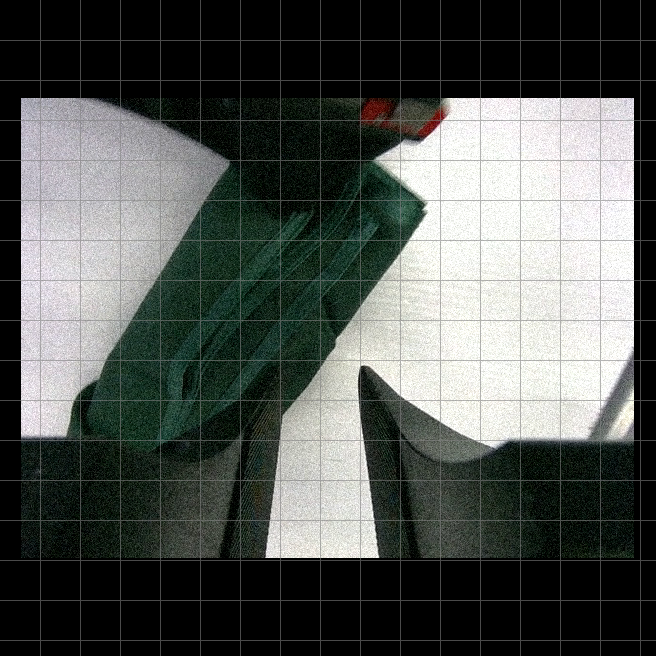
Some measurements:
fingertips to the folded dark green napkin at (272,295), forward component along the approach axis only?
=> Roughly 44mm
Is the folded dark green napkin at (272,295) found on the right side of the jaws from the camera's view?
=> No
